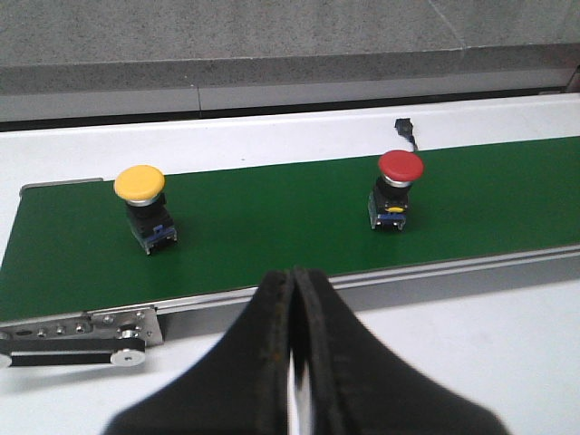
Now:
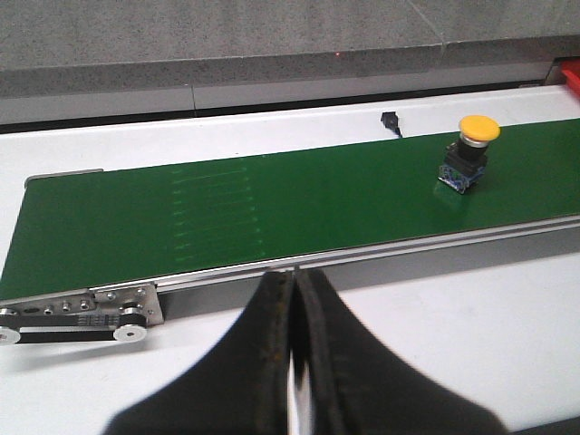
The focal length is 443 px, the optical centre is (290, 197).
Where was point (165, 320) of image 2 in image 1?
[164, 340]
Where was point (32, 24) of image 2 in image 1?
[32, 17]
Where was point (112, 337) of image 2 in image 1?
[109, 361]
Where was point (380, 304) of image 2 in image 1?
[390, 330]
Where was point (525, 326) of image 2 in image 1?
[542, 359]
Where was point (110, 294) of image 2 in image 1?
[107, 318]
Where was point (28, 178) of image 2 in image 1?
[24, 187]
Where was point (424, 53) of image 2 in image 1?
[443, 58]
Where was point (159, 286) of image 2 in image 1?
[158, 309]
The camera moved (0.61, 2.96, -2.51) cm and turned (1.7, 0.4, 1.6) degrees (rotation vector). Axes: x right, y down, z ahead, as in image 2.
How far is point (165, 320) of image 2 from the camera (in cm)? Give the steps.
Same point in image 1: (164, 340)
Lens distortion: small
Without the rotation = (164, 340) rotated by (-1.7, -0.4, -1.6) degrees = (164, 359)
Disparity in y = 359 - 320 = 39 px
Pixels from centre = 359 - 197 = 162 px
Depth = (focal length * move down - pixels from centre * move ahead) / disparity = (443 * 2.96 - 162 * (-2.51)) / 39 = (1311.28 - (-406.62)) / 39 = 1717.9 / 39 = 44.0 cm
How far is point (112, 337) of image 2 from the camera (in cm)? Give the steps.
Same point in image 1: (109, 361)
Lens distortion: small
Without the rotation = (109, 361) rotated by (-1.7, -0.4, -1.6) degrees = (108, 382)
Disparity in y = 382 - 337 = 45 px
Pixels from centre = 382 - 197 = 185 px
Depth = (focal length * move down - pixels from centre * move ahead) / disparity = (443 * 2.96 - 185 * (-2.51)) / 45 = (1311.28 - (-464.35)) / 45 = 1775.63 / 45 = 39.5 cm
